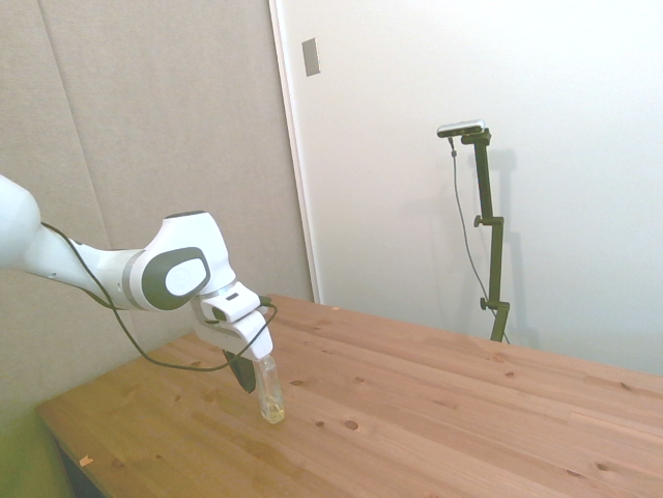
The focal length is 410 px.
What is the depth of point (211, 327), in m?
0.737
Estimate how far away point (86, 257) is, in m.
0.605
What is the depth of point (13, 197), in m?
0.431
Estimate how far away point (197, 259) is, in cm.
61.6
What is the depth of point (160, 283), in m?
0.571
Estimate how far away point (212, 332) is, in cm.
74.2
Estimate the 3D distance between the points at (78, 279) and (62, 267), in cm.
3.1
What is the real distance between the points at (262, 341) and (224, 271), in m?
0.132
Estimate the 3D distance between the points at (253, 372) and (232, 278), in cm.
18.5
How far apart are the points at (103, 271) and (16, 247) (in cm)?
18.5
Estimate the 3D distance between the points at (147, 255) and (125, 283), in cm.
5.1
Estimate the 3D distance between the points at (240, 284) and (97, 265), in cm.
21.8
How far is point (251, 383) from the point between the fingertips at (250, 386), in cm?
2.9
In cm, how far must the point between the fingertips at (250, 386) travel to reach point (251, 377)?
3.9
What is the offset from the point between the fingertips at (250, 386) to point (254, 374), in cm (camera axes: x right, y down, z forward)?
1.2, -3.1, -2.4
